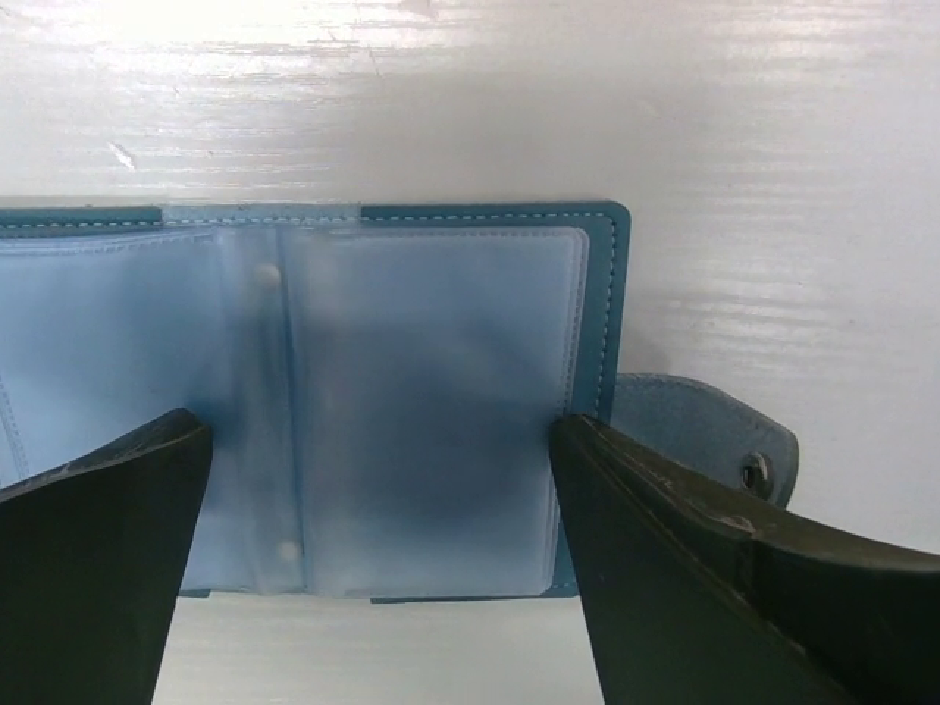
Query: Give the distance from the end effector fingertips to the card holder @ (x=378, y=345). No need to be exact.
Result: I'd put it at 2cm.
